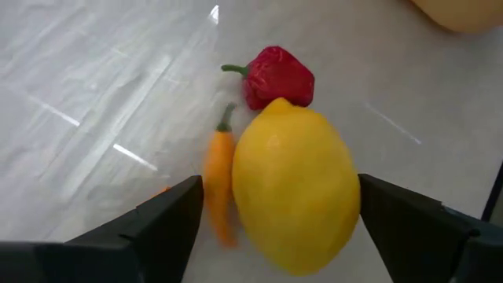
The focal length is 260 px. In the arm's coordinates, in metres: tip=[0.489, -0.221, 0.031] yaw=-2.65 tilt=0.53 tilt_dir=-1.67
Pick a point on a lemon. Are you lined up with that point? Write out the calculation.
Lemon: pixel (295, 185)
Going straight down, the gripper lands at: (277, 188)
Error right in the picture ≈ -0.005 m (measured parallel to the ground, though from here the point appears right of the landing spot)
Error up in the picture ≈ 0.004 m
Picture right, in the arm's axes = (cos(yaw), sin(yaw)) = (cos(-2.65), sin(-2.65)) = (-0.882, -0.472)
Picture up, in the arm's axes = (-sin(yaw), cos(yaw)) = (0.472, -0.882)
Move = error right × picture right + error up × picture up = -0.005 × (-0.882, -0.472) + 0.004 × (0.472, -0.882) = (0.006, -0.001) m
New position = tip + move = (0.489, -0.221) + (0.006, -0.001) = (0.495, -0.222) m
Length of the move = √(0.006² + (-0.001)²) = 0.006 m
Lined up (within 0.02 m)? 0.006 < 0.02, so yes
